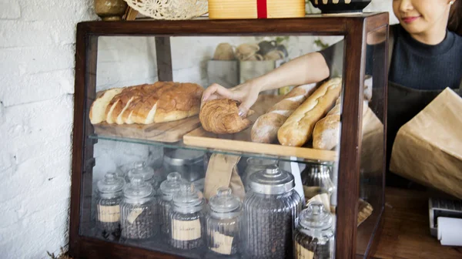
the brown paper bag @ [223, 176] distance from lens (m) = 1.95
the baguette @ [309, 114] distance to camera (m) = 1.80
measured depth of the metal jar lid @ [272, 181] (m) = 1.85
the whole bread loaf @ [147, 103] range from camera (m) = 2.04
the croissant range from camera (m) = 1.89
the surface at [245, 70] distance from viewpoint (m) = 1.98
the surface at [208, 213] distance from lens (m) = 1.96
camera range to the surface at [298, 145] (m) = 1.78
